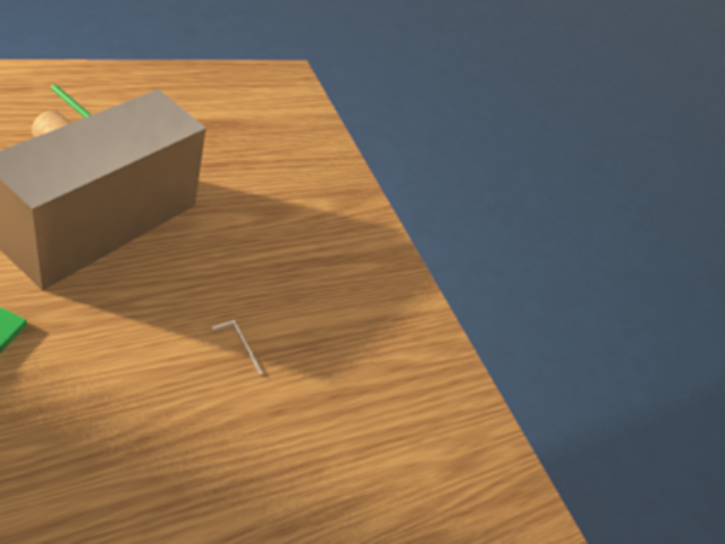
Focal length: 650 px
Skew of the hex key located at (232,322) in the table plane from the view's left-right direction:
58 deg
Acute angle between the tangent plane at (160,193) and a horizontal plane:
90 deg
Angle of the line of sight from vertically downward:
43 deg
